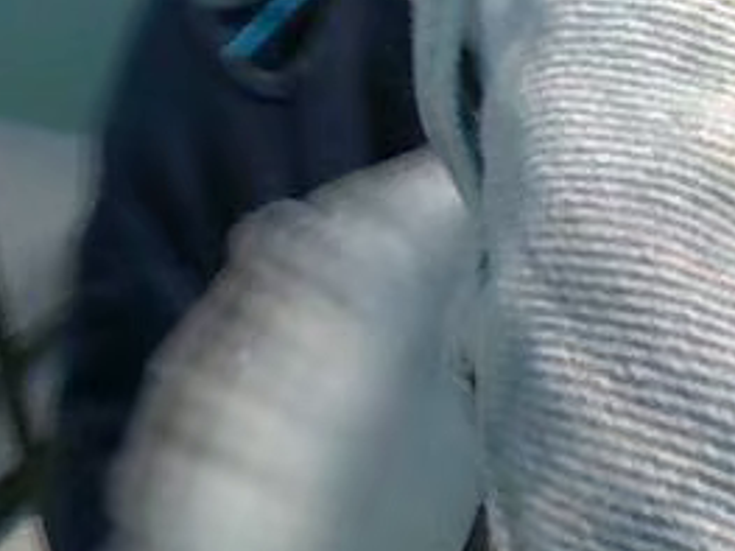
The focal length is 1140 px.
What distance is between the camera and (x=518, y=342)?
67 millimetres

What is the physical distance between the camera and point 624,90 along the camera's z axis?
2.80 inches

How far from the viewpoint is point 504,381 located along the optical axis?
0.067 meters

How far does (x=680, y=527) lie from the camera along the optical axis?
0.059 meters

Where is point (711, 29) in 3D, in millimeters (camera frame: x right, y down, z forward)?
(22, -16, 72)

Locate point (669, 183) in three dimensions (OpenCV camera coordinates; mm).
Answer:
(18, -6, 66)

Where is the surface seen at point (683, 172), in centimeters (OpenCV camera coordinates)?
(1.9, -0.6, 6.7)

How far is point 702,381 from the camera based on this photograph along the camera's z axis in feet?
0.200

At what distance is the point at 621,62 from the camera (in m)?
0.072

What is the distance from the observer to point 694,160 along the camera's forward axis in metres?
0.067

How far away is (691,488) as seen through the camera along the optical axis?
0.060 m

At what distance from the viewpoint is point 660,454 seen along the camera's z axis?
0.060m
